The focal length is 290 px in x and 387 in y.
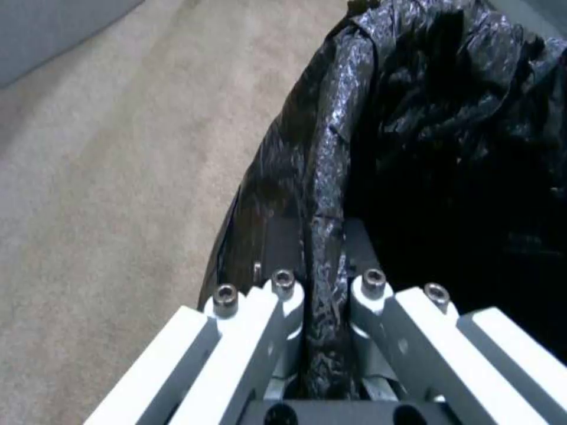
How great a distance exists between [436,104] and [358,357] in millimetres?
125

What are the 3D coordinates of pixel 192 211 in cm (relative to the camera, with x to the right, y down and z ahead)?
(-15.9, -0.1, 49.9)

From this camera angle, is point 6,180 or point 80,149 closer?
point 6,180

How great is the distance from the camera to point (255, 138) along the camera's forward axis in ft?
2.09

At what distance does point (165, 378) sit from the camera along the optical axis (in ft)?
0.21

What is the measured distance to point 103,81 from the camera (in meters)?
0.60

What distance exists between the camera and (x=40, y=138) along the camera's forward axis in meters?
0.49

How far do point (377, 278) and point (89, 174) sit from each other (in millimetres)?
533

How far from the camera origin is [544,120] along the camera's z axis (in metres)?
0.17

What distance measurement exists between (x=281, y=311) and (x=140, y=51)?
765 mm

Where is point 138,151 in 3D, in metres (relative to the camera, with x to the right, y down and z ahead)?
(-0.272, -0.083, 0.533)

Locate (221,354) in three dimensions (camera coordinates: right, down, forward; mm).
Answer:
(-15, 26, 68)

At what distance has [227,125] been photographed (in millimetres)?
636

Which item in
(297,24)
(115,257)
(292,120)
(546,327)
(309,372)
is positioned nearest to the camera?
(309,372)

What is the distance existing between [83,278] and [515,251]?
48.6 cm

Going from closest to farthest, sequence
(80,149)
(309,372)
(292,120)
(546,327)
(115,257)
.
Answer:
1. (309,372)
2. (292,120)
3. (546,327)
4. (115,257)
5. (80,149)

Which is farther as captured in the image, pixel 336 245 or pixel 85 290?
pixel 85 290

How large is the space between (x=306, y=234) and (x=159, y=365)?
55mm

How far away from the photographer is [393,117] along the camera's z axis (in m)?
0.16

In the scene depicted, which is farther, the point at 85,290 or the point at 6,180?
the point at 6,180

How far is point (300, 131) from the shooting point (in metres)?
0.13

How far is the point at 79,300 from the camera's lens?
38.0 cm
